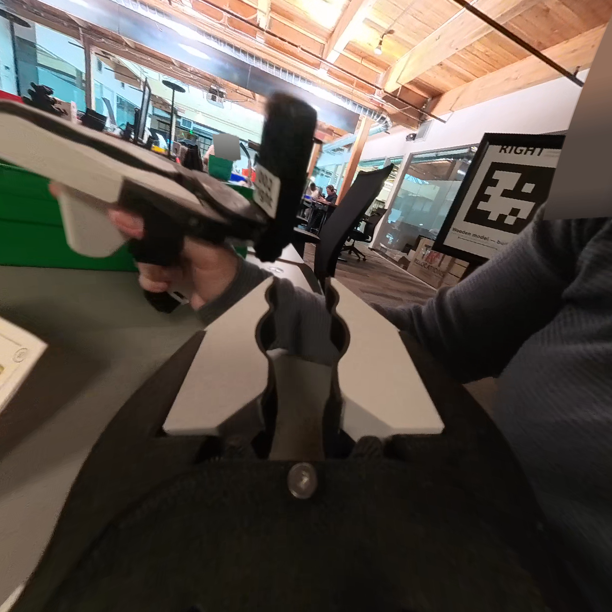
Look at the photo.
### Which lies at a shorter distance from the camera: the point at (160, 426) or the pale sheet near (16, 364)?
the point at (160, 426)

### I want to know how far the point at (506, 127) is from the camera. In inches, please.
about 144.3 inches

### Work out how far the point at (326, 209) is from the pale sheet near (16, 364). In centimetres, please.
about 491.4 centimetres

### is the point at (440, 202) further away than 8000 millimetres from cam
no

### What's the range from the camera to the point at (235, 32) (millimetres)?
about 4277 millimetres

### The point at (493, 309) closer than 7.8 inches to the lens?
no

